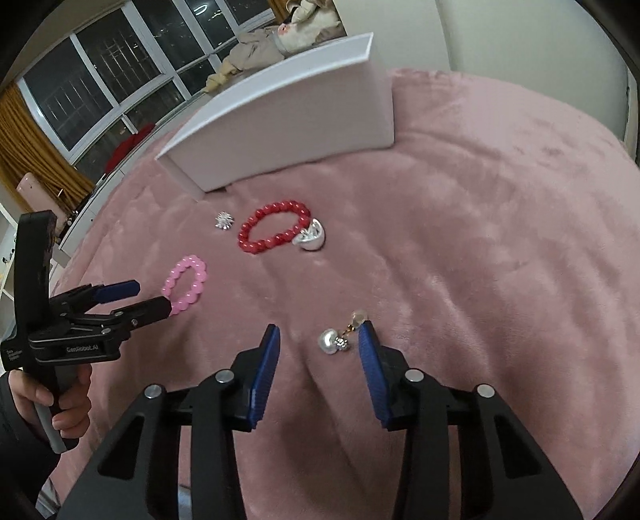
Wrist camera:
What is the depth value of the surface at [291, 179]?
From the lens, the surface at [291, 179] is about 24.3 centimetres away.
Is it more than 10 centimetres from the camera to the white box located at [280, 120]? Write 1 for yes and 0 for no. Not visible? Then just say "can't see it".
1.
Determine the distance from the surface at [357, 165] to the surface at [423, 383].
Between the surface at [357, 165] and the surface at [423, 383], the distance is 19.4 centimetres.
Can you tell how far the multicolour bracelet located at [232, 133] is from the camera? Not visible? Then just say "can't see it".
can't see it
